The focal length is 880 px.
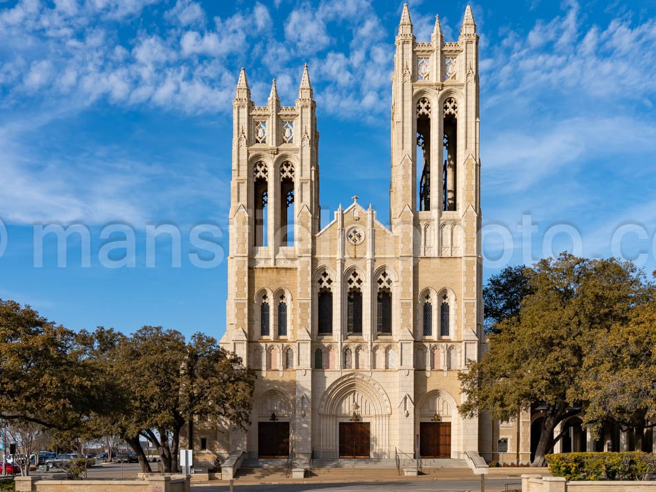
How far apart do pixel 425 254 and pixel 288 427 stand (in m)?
13.4

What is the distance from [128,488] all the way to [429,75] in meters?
36.2

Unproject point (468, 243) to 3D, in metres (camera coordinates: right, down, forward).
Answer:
(8.62, -0.13, 53.73)

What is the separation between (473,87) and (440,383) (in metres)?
18.7

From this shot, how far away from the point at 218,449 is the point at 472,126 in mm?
25260

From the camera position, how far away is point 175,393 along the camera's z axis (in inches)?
1784

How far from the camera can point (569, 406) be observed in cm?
4895

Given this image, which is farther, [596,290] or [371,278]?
[371,278]

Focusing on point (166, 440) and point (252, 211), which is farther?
point (252, 211)

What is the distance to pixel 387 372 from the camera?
175 feet

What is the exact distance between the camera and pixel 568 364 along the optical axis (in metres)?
43.9

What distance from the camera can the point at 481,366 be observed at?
49148 mm

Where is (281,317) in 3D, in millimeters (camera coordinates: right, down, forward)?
(-2855, 4415, 54674)

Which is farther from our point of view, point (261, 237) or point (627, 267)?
point (261, 237)

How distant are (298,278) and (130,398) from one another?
55.5ft

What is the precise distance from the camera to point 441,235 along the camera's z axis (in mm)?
54525

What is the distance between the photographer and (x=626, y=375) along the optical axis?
35.0 m

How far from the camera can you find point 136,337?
47620mm

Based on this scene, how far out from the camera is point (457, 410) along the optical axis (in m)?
52.5

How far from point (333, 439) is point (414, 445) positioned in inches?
195

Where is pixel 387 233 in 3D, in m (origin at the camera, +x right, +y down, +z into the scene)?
(3.69, -0.76, 54.78)
